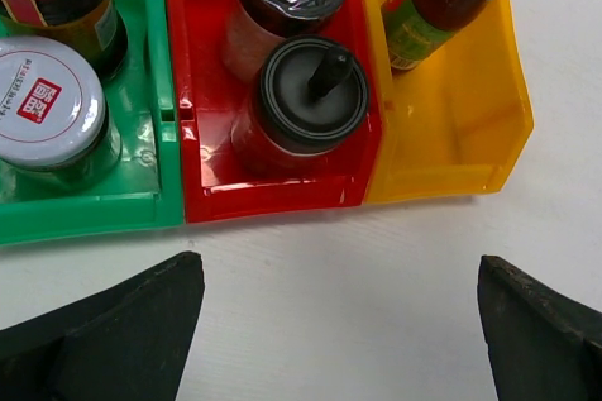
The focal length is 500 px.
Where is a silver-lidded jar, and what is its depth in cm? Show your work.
Location: (30, 100)
Edge pixels: (10, 164), (75, 51)
Span in the image = √((75 − 10)² + (164 − 51)²) = 130 px
Physical span ≈ 6.1 cm
Depth = focal length × physical span ÷ span in the image = 500 × 6.1 ÷ 130 = 23.5 cm
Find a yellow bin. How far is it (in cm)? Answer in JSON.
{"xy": [466, 147], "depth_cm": 41.6}
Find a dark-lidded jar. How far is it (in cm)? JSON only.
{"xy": [313, 92], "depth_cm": 25.8}
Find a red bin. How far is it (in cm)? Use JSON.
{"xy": [277, 194], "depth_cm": 32.0}
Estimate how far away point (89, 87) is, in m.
0.24
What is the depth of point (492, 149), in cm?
38.6
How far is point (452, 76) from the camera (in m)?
0.42
